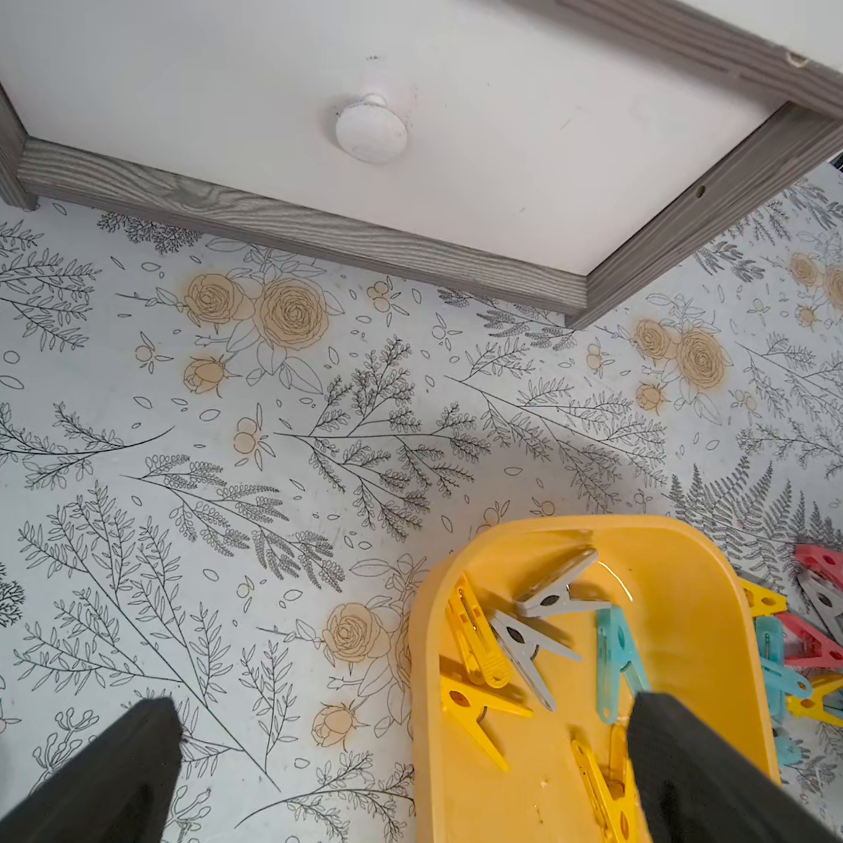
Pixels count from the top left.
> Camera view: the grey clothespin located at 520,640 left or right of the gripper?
right
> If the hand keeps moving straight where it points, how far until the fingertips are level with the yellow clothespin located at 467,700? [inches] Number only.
4.0
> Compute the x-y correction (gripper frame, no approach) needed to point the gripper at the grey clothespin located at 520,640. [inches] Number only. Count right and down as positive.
(+2.5, +4.5)
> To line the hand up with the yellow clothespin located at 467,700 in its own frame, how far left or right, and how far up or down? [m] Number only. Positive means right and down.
(+0.035, +0.131)
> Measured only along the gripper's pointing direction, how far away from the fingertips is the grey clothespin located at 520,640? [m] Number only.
0.121
